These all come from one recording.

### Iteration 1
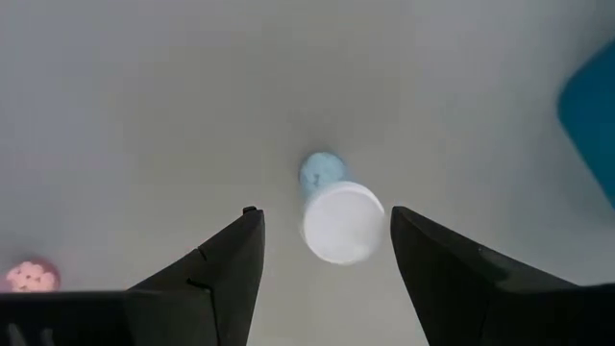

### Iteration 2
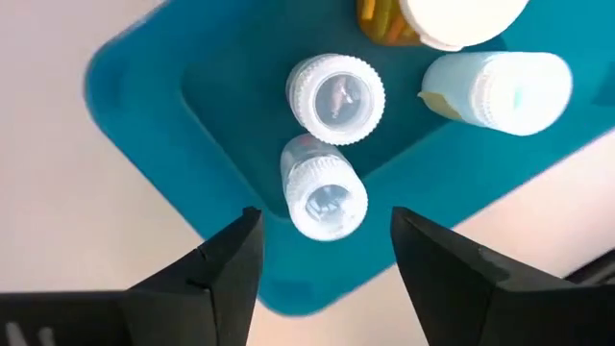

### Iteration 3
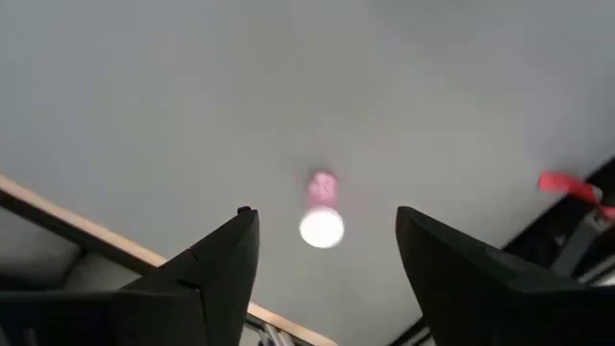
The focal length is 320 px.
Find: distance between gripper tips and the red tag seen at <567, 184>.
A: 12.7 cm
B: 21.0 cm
B
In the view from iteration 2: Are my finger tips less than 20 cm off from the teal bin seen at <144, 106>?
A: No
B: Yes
B
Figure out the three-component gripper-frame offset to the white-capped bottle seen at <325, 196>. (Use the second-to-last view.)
0.3 cm to the left, then 0.3 cm up, then 1.6 cm forward
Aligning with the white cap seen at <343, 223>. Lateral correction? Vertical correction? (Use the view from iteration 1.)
0.1 cm to the right, then 0.6 cm up
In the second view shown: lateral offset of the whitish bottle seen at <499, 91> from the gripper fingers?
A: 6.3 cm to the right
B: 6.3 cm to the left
A
